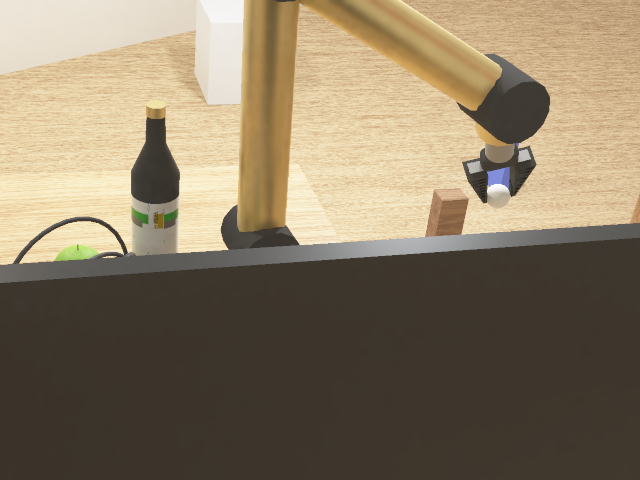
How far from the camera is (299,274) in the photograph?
24.15 inches

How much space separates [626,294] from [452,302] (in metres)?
0.148

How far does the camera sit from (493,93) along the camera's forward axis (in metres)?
1.294

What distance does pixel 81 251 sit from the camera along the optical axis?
1.434m

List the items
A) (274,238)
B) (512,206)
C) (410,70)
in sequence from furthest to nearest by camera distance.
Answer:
(512,206) > (274,238) > (410,70)

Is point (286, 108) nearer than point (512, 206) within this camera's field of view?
Yes

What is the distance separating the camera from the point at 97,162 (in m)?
3.427

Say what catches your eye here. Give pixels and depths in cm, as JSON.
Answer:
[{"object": "bottle", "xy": [155, 190], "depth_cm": 141.9}]

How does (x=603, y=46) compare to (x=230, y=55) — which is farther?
(x=603, y=46)

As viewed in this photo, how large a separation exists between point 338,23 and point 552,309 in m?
0.658

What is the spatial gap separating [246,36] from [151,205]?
1.096 feet

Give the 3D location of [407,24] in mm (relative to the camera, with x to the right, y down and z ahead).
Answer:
(118, -291, 1242)

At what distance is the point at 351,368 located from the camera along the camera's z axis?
67.3 cm

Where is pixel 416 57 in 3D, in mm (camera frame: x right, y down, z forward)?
(133, -251, 1263)

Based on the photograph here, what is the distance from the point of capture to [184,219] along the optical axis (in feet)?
5.545

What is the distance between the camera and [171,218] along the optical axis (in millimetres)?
1461

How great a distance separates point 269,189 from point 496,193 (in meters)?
0.436

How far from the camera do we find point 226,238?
144.2 cm
